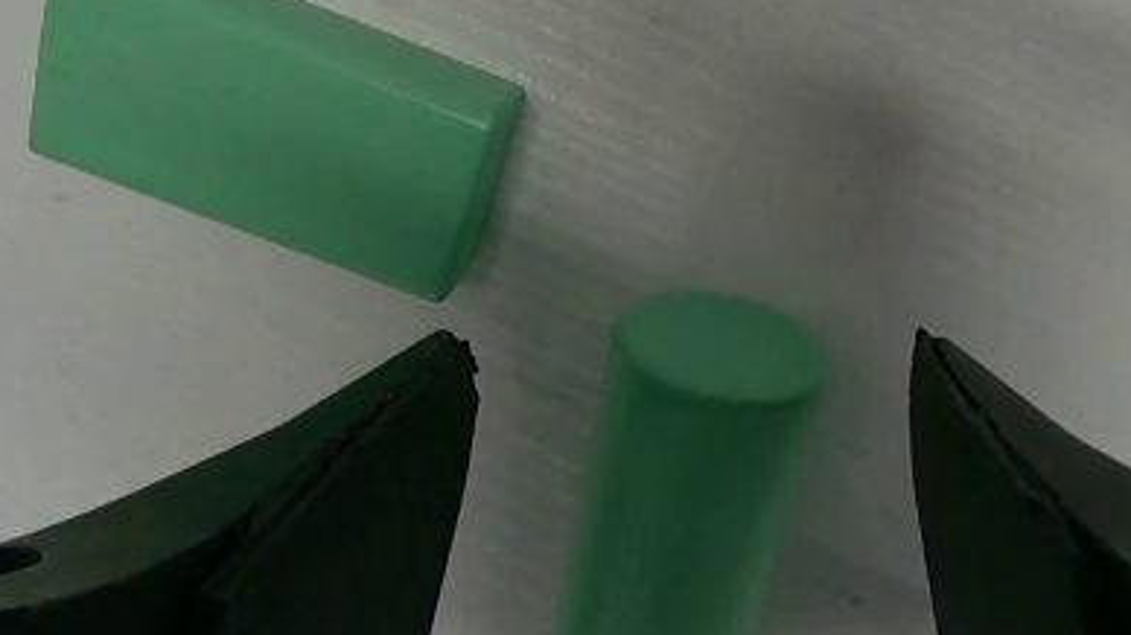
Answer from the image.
Operator: teleop here, will the green block @ (196, 88) fit between the pads at 2 inches open?
Robot: Yes
Operator: What depth does the camera see the green block @ (196, 88) at? Round it. Spell it out.
Robot: Six inches
